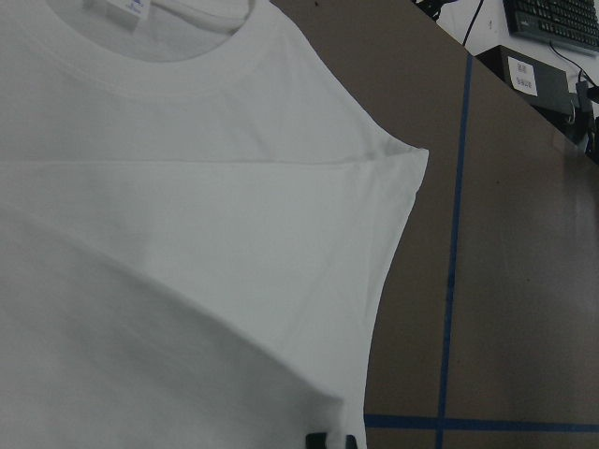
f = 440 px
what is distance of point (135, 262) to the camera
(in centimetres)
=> Close to 25 cm.
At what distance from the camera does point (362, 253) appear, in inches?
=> Approximately 14 in.
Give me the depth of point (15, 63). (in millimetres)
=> Around 224 mm.
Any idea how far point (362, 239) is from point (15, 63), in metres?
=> The distance is about 0.26 m.
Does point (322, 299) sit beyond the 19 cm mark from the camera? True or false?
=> true
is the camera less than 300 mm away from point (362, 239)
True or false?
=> false
